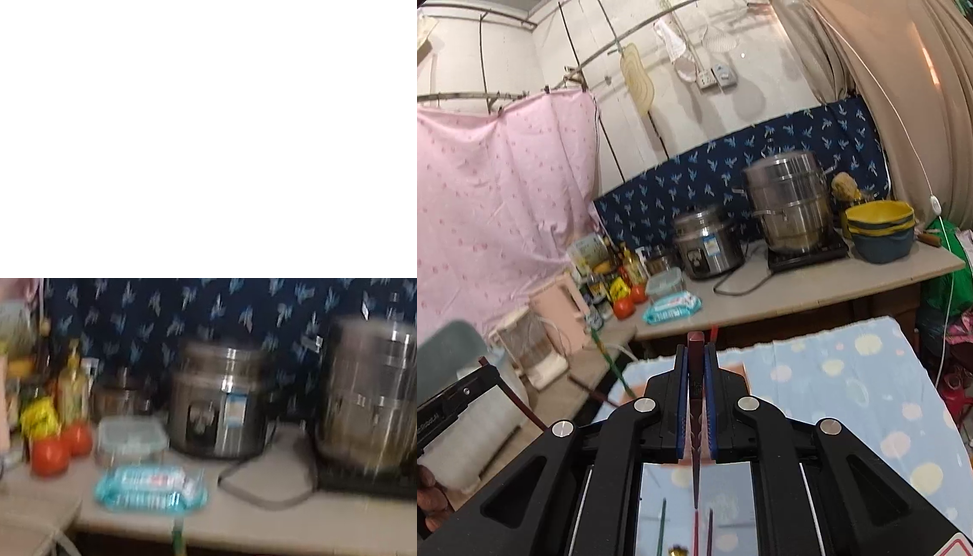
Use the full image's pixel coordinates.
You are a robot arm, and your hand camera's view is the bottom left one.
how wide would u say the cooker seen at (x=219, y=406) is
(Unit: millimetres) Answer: 219 mm
